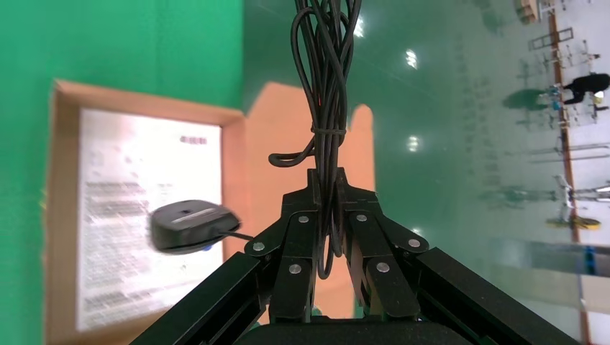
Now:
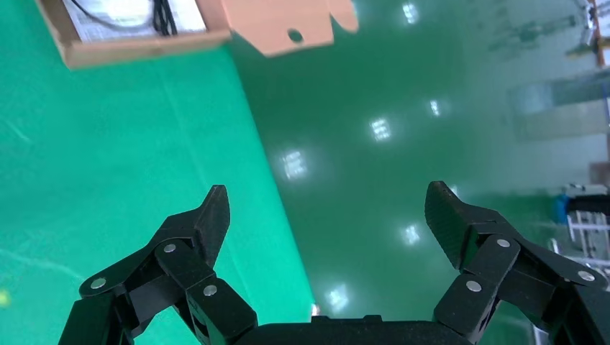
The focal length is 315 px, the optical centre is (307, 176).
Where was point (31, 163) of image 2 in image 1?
out of view
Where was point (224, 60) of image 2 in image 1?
hidden
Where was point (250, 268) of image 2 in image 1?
out of view
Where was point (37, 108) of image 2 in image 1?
out of view
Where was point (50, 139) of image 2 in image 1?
out of view
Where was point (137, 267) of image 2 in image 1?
on the gripper
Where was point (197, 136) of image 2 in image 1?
out of view
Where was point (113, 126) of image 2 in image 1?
out of view
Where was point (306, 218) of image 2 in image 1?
out of view
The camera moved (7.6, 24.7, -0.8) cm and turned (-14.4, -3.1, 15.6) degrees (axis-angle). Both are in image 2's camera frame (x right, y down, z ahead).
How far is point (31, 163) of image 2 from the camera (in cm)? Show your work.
In image 1: out of view, so can't triangulate
Estimated depth ~ 29.7 cm
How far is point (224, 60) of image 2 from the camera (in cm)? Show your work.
In image 1: hidden, so can't triangulate
Estimated depth ~ 43.8 cm
